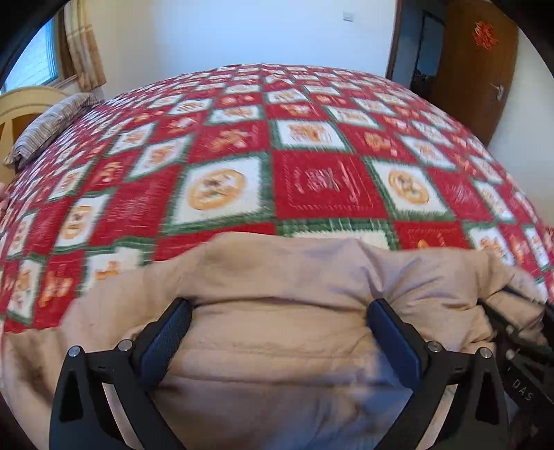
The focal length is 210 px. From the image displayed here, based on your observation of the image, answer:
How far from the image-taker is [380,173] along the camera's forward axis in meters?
0.197

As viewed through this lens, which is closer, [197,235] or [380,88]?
[197,235]

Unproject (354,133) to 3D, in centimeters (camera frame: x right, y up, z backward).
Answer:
(10.2, 14.4, -25.3)

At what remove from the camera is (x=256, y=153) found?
0.682 ft

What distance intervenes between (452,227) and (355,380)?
17.6 centimetres

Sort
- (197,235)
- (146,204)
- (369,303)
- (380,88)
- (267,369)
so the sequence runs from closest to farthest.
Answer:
1. (267,369)
2. (369,303)
3. (197,235)
4. (146,204)
5. (380,88)

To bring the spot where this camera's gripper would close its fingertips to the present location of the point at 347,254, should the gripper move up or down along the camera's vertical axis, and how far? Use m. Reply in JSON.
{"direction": "up", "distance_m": 0.026}

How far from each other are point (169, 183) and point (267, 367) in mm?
186

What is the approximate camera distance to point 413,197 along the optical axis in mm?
180

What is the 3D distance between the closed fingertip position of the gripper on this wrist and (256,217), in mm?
59

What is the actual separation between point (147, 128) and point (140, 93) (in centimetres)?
57.1

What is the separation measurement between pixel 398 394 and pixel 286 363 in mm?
61

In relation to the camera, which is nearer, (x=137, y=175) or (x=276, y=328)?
(x=276, y=328)

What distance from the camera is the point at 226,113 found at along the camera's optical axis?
0.293m

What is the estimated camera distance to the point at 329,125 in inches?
10.31

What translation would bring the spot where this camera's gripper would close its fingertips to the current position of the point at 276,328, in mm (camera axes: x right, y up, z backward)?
(-1, -6, 39)

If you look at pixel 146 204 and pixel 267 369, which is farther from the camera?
pixel 146 204

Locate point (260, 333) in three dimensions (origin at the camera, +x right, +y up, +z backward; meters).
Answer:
(-0.009, -0.043, -0.090)

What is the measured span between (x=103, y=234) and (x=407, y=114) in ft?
1.883

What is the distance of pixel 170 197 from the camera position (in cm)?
17.6

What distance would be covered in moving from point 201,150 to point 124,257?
5.75 inches

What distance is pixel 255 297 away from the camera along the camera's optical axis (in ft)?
0.327

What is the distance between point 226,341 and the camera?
88 millimetres

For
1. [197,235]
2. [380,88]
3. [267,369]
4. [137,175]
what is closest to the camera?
[267,369]

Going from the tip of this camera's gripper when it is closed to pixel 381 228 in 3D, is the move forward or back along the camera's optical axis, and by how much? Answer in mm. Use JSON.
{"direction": "forward", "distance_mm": 24}

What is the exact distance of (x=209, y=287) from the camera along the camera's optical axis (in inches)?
4.01

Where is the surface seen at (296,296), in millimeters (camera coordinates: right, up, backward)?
(9, -28, -100)
